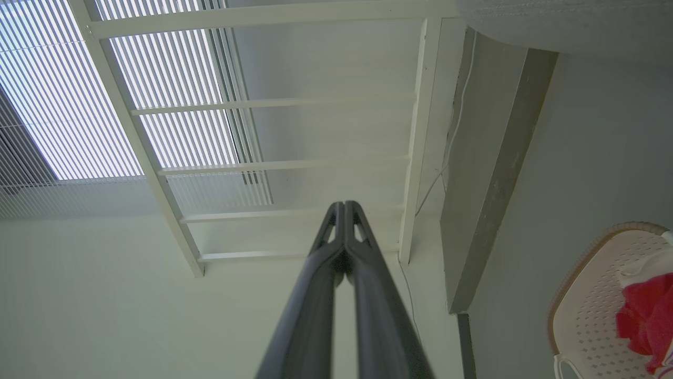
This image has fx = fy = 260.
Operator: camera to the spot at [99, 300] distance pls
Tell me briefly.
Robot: I'd say 103.0 centimetres.
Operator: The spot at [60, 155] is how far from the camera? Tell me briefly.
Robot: 107.7 centimetres from the camera.
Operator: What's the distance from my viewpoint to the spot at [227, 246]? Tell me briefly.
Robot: 106.4 centimetres.
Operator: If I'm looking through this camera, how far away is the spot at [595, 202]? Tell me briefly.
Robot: It's 46.5 centimetres away.
